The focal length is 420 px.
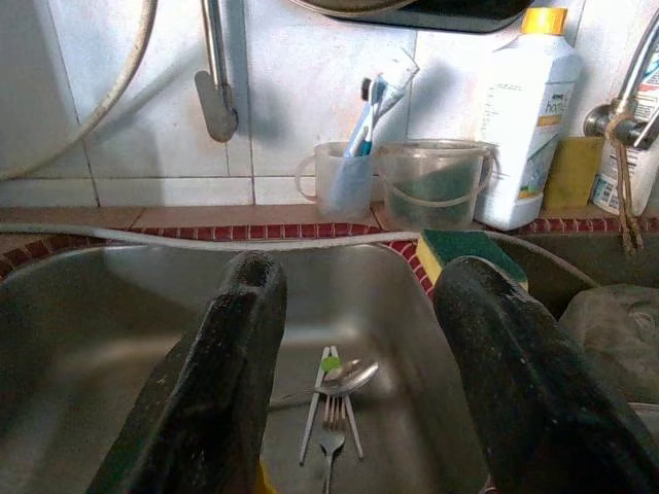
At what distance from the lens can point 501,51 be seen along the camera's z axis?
0.427 metres

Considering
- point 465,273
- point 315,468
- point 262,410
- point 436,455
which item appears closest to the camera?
point 262,410

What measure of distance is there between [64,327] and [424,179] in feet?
1.316

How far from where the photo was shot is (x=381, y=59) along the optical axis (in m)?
0.468

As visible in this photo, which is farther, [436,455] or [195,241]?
[195,241]

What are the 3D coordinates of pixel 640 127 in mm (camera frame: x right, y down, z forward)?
(344, -131, 467)

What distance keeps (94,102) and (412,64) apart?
34.1 cm

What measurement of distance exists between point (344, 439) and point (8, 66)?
509 millimetres

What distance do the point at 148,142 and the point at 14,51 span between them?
0.481ft

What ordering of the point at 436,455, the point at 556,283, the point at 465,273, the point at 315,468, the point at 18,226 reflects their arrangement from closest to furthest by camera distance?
the point at 465,273 < the point at 436,455 < the point at 315,468 < the point at 18,226 < the point at 556,283

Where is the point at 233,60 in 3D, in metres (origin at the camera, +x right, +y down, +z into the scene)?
(-0.110, -0.199, 0.449)

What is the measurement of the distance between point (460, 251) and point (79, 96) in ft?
1.407

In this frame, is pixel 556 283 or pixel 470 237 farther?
pixel 556 283

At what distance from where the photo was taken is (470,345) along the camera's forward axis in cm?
8.6

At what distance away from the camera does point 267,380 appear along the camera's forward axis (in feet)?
0.269

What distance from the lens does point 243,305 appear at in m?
0.074

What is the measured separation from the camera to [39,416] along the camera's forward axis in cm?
39.4

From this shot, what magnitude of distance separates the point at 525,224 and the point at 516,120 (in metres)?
0.125

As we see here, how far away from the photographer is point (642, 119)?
0.476 meters

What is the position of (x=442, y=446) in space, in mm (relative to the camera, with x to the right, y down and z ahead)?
(85, 161, 328)

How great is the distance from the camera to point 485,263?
99 mm

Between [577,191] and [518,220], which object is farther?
[577,191]

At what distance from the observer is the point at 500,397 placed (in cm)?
7.1
